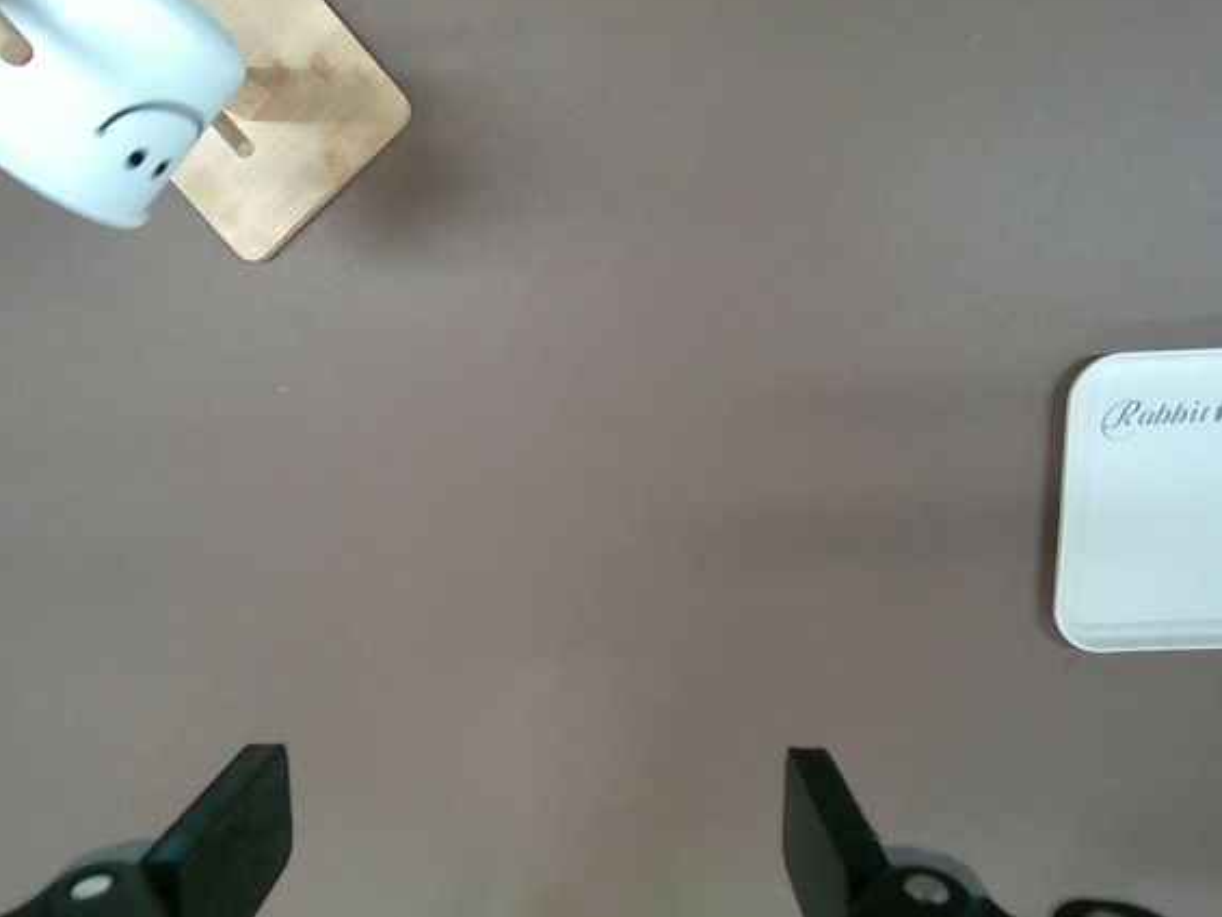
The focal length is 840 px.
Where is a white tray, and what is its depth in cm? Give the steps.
Location: (1169, 504)
Edges: (1165, 353), (1165, 647)
Span in the image = 647 - 353 = 294 px
Physical span ≈ 21.8 cm
Depth = focal length * physical span / span in the image = 840 * 21.8 / 294 = 62.3 cm
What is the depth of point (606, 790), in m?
0.67
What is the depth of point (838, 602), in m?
0.63
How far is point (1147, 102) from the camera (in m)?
0.55
